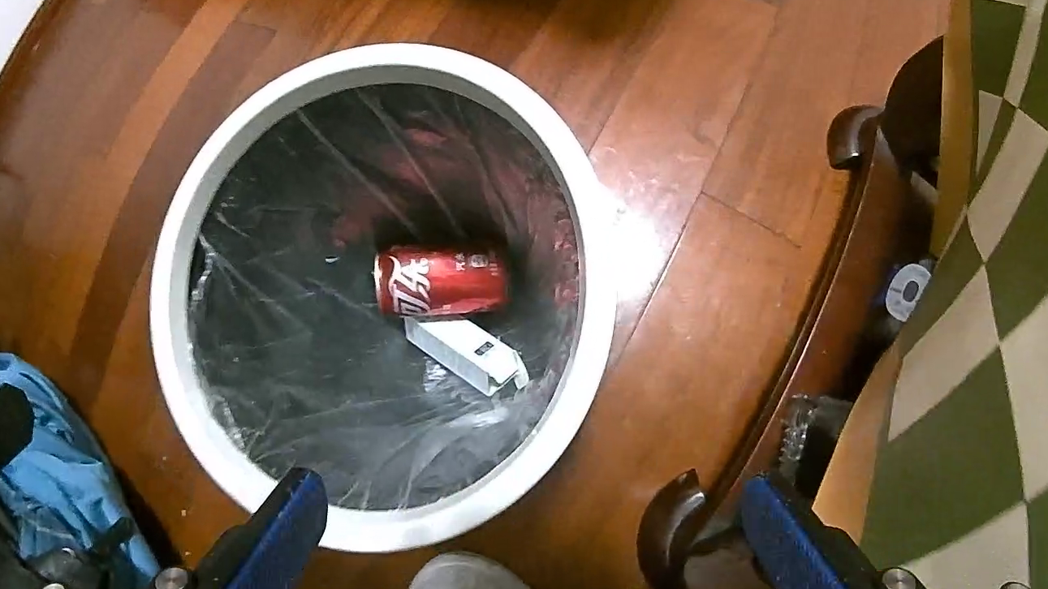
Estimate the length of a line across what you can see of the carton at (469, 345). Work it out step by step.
Actual size ≈ 4.6 cm
Edge pixels: (452, 372), (481, 328)
Apparent size = √((481 − 452)² + (372 − 328)²) = 53 px
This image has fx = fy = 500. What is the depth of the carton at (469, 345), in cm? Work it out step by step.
Distance from the camera = focal length × actual size ÷ apparent size = 500 × 4.6 ÷ 53 = 43.4 cm
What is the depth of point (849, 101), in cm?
46.5
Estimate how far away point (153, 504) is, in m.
0.497
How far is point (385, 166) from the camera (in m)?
0.307
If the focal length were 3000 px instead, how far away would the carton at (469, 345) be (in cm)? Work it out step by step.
Distance from the camera = focal length × actual size ÷ apparent size = 3000 × 4.6 ÷ 53 = 260.4 cm
